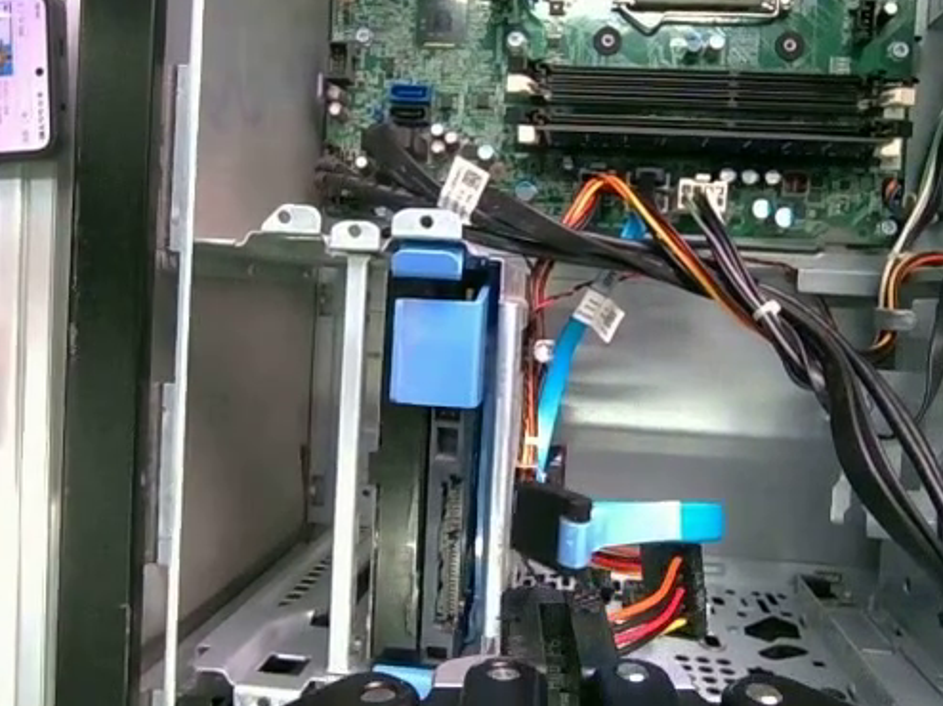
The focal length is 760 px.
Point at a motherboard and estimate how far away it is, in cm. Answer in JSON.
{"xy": [674, 23], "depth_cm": 31.3}
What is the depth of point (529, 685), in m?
0.107
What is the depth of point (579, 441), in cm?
34.0
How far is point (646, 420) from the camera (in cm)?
33.7
